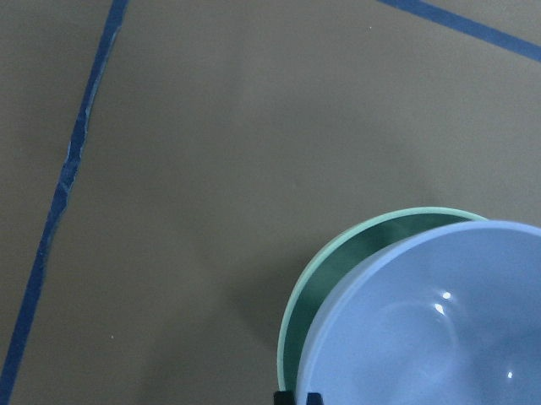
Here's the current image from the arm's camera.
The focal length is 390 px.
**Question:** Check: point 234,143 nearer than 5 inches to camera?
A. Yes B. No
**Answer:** B

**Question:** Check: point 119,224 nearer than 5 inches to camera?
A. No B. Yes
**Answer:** A

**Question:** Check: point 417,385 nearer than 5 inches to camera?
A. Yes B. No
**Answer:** B

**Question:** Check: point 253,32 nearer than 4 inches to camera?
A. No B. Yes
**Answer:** A

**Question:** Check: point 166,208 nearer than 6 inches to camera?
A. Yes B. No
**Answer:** B

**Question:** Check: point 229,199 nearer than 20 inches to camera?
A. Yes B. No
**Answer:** A

